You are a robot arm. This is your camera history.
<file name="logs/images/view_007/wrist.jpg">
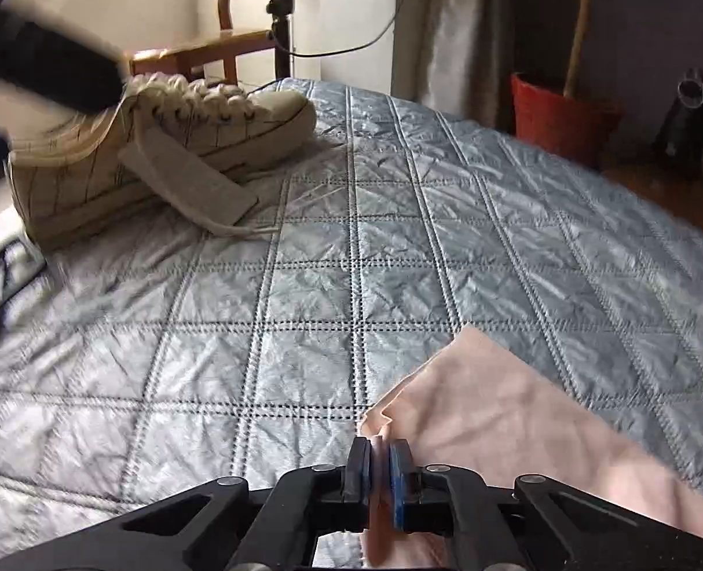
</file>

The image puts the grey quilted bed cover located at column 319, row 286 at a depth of 18.5 cm.
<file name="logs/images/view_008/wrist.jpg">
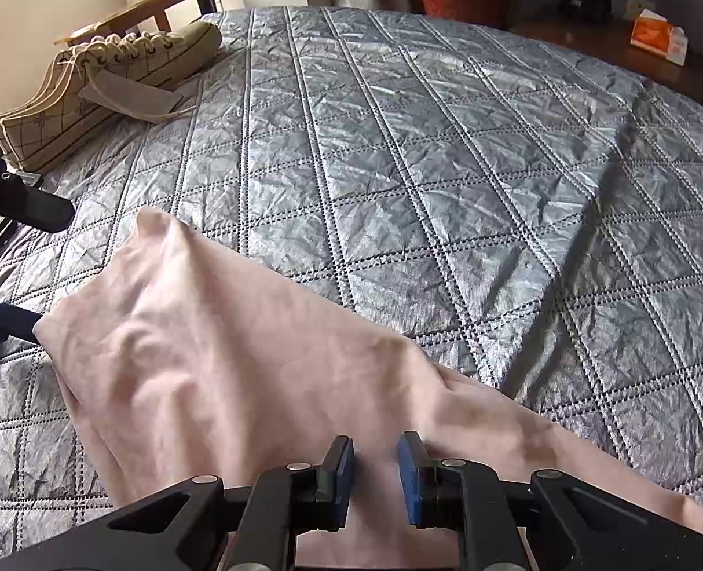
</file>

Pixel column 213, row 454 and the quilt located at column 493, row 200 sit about 18.1 cm from each other.
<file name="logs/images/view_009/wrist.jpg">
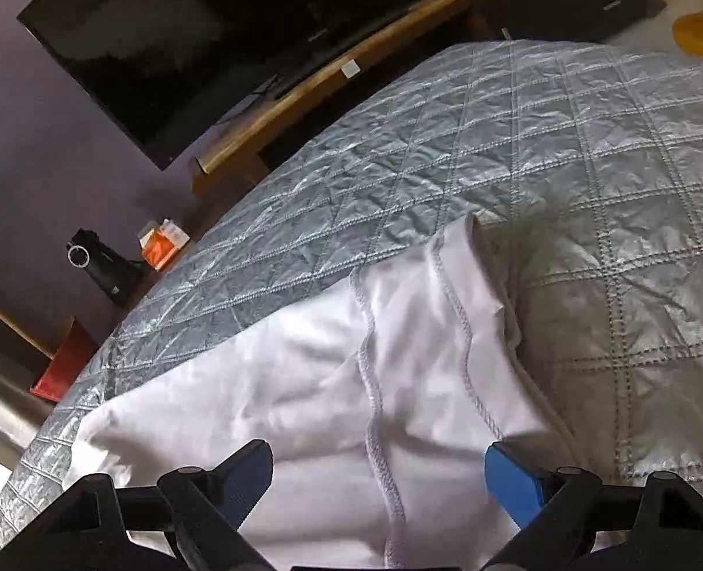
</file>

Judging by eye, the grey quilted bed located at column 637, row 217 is 13.2 cm from the camera.
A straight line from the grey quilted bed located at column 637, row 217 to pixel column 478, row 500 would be 13.7 cm long.
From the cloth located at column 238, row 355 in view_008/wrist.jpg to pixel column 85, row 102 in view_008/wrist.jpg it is 32.4 cm.
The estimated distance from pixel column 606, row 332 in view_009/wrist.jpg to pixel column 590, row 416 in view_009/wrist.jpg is 3.2 cm.
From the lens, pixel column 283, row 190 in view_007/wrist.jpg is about 25.9 cm away.
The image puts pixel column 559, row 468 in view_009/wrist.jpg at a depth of 8.6 cm.
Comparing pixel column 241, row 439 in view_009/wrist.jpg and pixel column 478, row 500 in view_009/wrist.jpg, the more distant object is pixel column 241, row 439 in view_009/wrist.jpg.
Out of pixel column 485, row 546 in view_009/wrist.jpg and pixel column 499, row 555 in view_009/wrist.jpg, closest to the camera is pixel column 499, row 555 in view_009/wrist.jpg.
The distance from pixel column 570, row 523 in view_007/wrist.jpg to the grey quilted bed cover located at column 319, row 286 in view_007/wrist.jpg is 15.1 cm.
